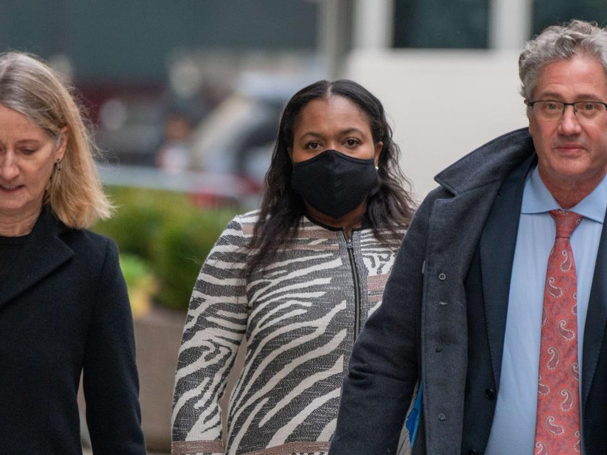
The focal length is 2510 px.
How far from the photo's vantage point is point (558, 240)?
6638 millimetres

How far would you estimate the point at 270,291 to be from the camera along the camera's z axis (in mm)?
8140

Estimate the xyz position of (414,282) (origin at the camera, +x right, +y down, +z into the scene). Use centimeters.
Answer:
(30, 15, 681)

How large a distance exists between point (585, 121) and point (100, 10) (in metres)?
52.0

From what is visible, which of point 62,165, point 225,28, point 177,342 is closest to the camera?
point 62,165

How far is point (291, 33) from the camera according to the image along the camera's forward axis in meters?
62.0

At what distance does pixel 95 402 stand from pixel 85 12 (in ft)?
165

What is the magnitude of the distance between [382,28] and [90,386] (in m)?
12.9

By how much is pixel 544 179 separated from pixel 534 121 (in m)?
0.25

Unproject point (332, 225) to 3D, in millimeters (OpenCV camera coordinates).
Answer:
(98, -8, 8501)

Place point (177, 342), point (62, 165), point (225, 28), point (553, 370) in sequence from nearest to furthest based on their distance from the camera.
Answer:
point (553, 370) → point (62, 165) → point (177, 342) → point (225, 28)

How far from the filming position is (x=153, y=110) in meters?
58.8

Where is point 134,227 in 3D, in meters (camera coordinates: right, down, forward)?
(-1.46, 0.00, 21.66)

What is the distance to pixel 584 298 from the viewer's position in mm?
6424

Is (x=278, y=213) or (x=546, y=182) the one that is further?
(x=278, y=213)

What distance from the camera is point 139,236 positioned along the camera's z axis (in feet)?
70.5

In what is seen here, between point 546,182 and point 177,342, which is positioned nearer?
point 546,182

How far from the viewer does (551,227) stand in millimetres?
6705

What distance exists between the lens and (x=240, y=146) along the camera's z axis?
49.3 metres

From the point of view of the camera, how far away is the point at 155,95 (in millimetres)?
59786

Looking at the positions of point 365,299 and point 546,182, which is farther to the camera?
point 365,299

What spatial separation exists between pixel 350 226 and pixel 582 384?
2349mm

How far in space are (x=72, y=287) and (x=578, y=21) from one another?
177 cm
